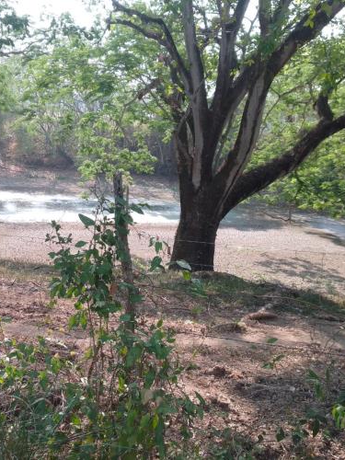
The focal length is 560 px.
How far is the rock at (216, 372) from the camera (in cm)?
550.0
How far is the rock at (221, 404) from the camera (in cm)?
481.2
